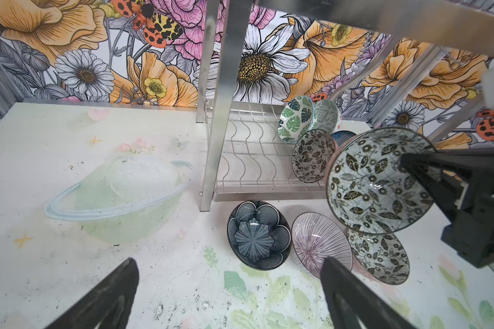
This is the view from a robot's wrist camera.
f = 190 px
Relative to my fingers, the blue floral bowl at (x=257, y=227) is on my right.
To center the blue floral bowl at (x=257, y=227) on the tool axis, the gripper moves 57 mm right and 191 mm down.
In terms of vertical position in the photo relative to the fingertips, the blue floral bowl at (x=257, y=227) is further up.
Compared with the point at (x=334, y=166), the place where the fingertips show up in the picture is lower.
